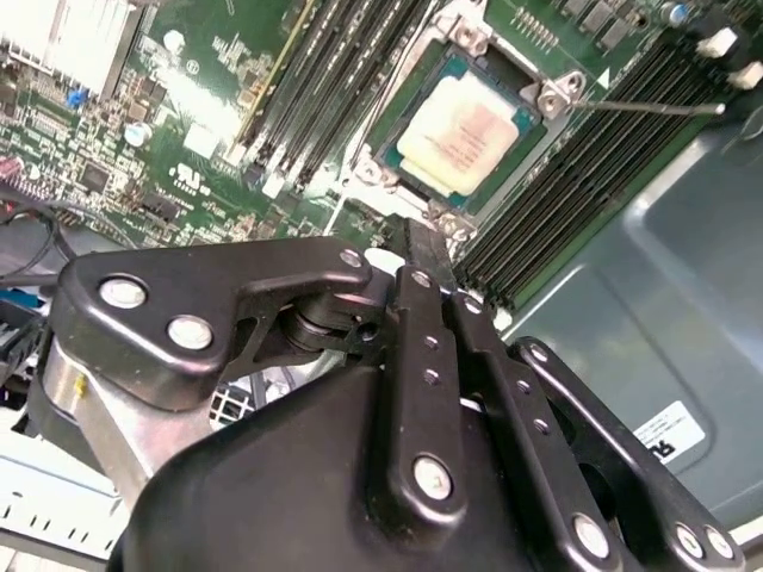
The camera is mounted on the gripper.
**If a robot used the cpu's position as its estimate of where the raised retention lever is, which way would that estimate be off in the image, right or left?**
Left.

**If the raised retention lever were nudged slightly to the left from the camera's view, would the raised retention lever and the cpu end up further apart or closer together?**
Closer together.

